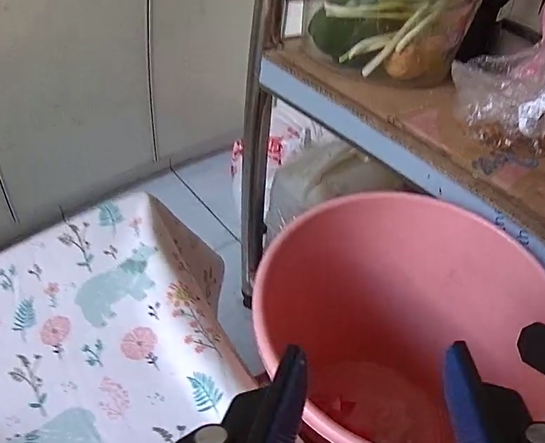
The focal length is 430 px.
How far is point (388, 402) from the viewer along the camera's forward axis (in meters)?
0.411

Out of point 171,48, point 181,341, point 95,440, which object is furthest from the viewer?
point 171,48

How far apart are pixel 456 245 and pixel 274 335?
0.189m

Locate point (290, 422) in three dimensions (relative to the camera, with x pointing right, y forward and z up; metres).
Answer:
(0.002, 0.094, -0.047)

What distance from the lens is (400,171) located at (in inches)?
15.98

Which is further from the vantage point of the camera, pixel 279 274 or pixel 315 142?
pixel 315 142

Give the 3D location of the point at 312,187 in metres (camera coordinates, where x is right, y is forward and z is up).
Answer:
(0.050, 0.555, 0.044)

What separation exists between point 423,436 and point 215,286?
0.839 ft

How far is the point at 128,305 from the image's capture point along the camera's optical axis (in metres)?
0.264

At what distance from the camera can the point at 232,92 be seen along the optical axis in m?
1.112

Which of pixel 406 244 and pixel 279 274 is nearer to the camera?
pixel 279 274

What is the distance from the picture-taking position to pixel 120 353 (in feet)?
0.792

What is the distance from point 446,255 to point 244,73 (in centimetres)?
87.9

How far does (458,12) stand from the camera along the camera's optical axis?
0.398 meters

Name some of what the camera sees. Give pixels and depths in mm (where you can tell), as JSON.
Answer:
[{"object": "pink bucket", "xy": [411, 283], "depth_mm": 386}, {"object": "clear plastic bag", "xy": [530, 93]}, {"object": "floral cloth", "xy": [53, 332], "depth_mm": 247}]

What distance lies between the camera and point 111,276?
0.913ft

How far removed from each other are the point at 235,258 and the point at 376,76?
1.983ft

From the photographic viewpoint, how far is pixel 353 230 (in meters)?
0.347
